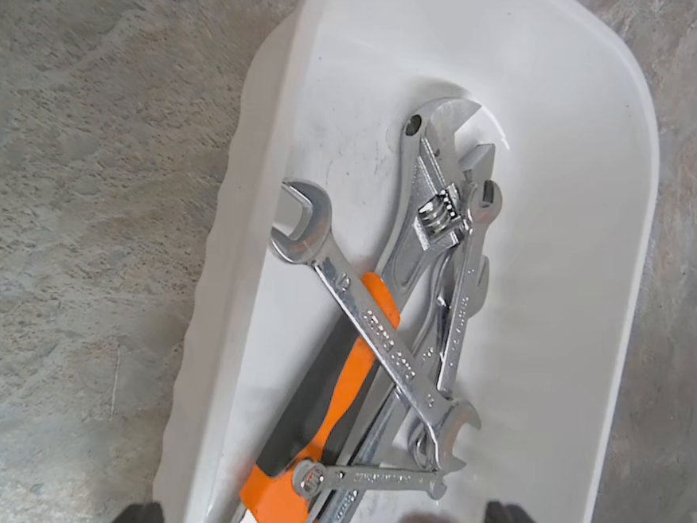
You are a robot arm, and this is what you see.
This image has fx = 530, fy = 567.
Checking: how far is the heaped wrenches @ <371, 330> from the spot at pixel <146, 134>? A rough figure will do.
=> approx. 0.10 m
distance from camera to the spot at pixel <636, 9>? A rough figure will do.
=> approx. 0.29 m
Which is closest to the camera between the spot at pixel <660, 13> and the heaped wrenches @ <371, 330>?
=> the heaped wrenches @ <371, 330>
